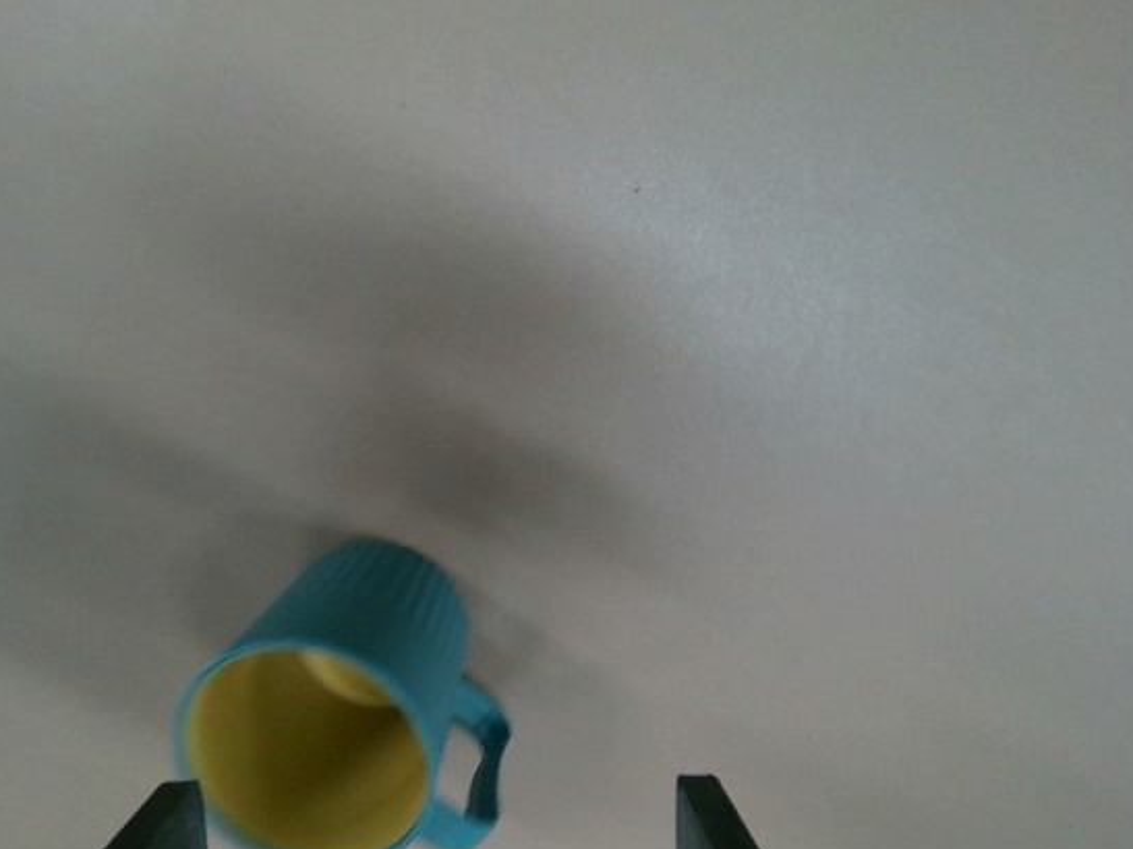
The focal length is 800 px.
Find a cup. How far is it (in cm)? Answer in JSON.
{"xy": [330, 719], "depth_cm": 31.8}
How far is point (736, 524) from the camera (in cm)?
30.1
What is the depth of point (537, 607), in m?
0.320
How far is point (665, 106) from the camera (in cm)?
26.5
